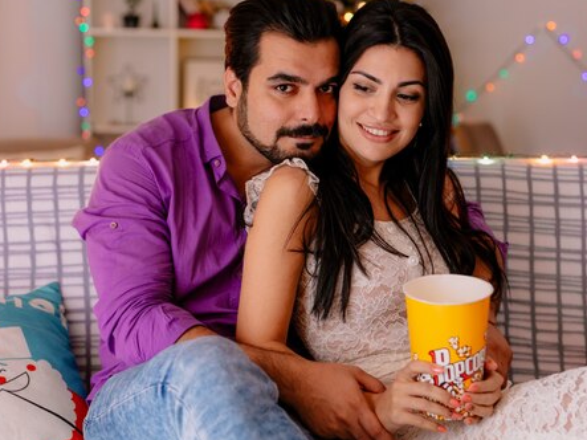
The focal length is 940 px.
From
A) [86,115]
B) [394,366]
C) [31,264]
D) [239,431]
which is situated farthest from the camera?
[86,115]

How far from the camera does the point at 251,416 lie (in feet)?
3.94

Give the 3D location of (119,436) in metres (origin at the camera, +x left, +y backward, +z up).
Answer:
(0.26, -1.40, -0.32)

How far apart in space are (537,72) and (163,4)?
2.09 metres

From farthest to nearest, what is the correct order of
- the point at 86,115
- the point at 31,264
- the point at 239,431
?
1. the point at 86,115
2. the point at 31,264
3. the point at 239,431

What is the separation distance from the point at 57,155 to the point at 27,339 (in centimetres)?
184

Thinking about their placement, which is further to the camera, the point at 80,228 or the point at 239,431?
the point at 80,228

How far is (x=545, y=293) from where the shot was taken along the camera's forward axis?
77.0 inches

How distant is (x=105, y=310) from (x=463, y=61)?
3984 millimetres

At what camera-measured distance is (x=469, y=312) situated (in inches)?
45.4

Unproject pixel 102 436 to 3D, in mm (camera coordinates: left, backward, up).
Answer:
(289, -1443, -328)

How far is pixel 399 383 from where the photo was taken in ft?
4.20

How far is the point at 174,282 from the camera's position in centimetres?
166

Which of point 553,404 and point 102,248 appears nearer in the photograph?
point 553,404

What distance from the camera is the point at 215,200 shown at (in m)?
1.69

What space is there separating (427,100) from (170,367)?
65cm

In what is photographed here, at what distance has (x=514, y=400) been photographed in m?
1.36

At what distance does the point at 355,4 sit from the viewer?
14.8 feet

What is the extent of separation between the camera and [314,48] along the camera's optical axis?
1640mm

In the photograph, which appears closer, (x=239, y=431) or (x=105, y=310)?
(x=239, y=431)

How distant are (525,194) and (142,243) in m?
0.84

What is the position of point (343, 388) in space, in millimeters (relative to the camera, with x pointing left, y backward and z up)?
(-76, -1415, -254)

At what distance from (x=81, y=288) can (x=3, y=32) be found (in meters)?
3.40
